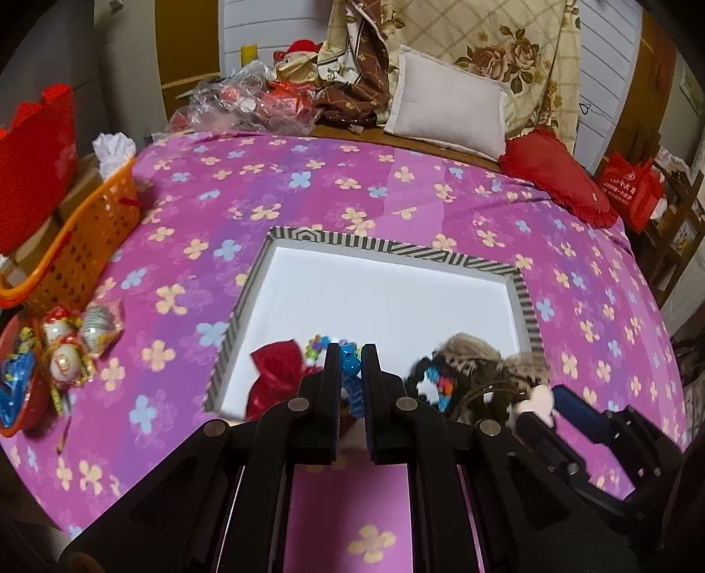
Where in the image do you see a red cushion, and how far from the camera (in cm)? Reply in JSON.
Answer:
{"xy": [555, 180], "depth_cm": 56.5}

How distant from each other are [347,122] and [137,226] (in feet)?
2.077

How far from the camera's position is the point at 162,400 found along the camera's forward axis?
0.707 ft

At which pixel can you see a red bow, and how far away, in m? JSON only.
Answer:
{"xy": [275, 370], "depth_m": 0.228}

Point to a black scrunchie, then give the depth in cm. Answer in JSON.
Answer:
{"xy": [429, 381], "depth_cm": 25.7}

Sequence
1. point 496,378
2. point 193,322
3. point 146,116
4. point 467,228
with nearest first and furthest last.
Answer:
point 496,378, point 193,322, point 467,228, point 146,116

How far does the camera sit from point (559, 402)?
12.7 centimetres

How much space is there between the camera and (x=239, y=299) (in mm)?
256

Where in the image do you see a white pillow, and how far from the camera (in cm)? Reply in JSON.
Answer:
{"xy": [445, 110], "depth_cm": 67.9}

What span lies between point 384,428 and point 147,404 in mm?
271

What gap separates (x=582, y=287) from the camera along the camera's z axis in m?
0.369

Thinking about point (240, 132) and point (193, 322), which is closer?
point (193, 322)

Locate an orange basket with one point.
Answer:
(75,247)

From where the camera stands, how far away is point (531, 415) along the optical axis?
11.5 centimetres

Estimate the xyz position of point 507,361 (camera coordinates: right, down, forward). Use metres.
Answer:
(0.162, 0.074, 0.237)

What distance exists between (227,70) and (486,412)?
130.2 cm

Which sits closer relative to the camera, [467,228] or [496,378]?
[496,378]

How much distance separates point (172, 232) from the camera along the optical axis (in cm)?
36.0

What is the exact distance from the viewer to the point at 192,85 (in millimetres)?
777

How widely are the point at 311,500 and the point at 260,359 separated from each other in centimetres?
13.7

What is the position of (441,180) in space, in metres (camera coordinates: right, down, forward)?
(0.186, -0.216, 0.492)

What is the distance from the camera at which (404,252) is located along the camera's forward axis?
0.329m
